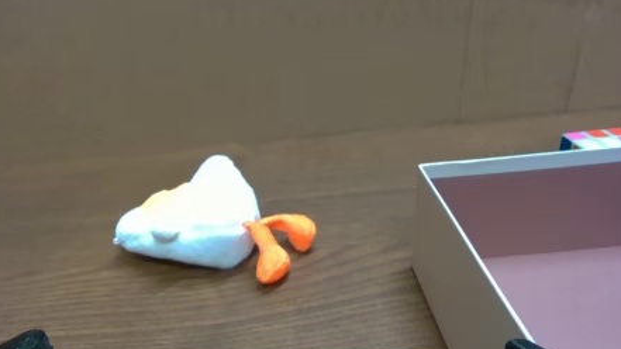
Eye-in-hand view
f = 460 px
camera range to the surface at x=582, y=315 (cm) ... 31.6
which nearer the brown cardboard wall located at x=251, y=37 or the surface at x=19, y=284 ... surface at x=19, y=284
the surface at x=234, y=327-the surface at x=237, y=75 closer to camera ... surface at x=234, y=327
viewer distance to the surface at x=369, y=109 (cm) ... 61.4
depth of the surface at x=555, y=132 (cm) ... 58.4
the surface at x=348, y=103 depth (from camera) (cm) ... 60.8
